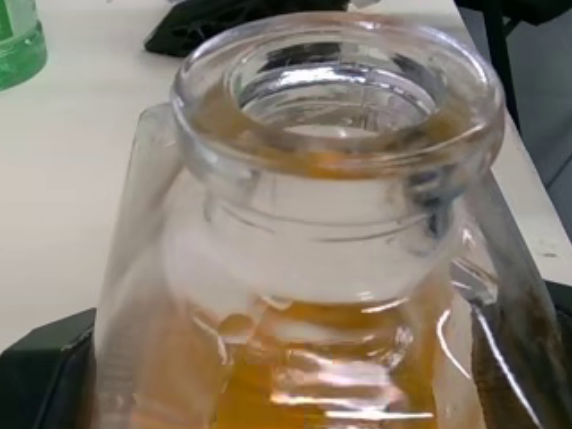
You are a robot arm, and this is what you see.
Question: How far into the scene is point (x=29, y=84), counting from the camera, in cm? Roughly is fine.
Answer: Maybe 36 centimeters.

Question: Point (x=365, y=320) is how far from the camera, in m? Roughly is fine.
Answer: Point (x=365, y=320) sits about 0.08 meters away.

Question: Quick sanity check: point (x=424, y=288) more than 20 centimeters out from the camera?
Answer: Nope.

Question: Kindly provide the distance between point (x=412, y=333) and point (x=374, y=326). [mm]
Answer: The distance is about 4 millimeters.

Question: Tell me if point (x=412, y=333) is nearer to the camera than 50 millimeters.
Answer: Nope.

